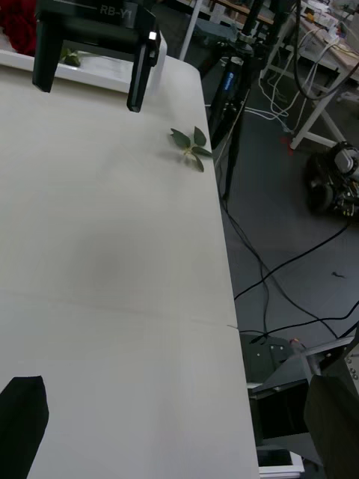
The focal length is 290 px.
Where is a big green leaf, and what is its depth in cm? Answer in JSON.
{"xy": [181, 140], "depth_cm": 60.3}
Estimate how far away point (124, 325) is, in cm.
32.1
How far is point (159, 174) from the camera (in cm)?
51.5
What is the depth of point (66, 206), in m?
0.398
